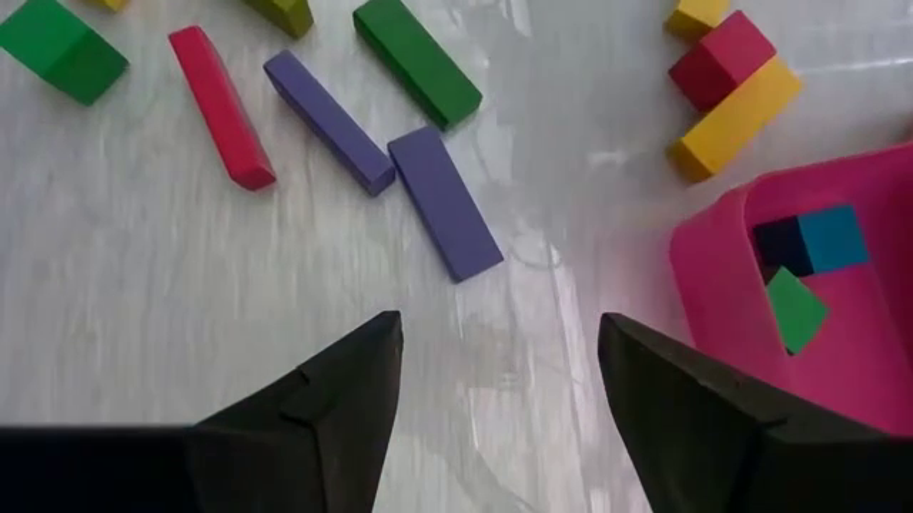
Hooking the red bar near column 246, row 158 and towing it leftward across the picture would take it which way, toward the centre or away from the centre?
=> away from the centre
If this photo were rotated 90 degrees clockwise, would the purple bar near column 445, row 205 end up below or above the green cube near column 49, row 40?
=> below
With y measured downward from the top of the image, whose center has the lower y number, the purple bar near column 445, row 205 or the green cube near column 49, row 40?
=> the green cube
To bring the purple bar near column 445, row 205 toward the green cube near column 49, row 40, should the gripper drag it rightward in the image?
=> no
